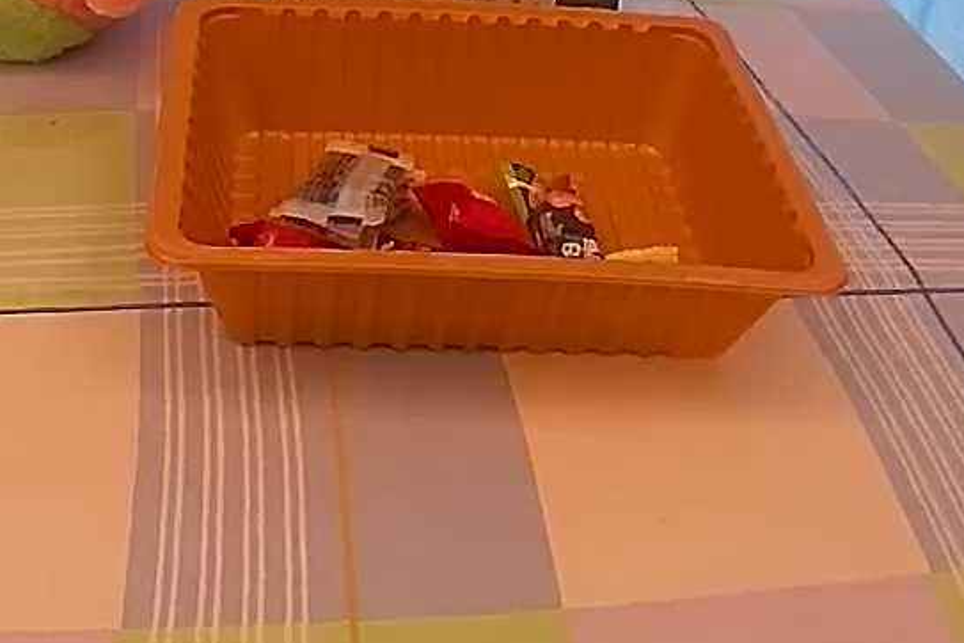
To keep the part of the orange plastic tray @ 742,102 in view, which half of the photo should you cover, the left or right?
left
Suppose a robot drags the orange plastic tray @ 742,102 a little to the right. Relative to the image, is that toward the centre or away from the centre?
away from the centre
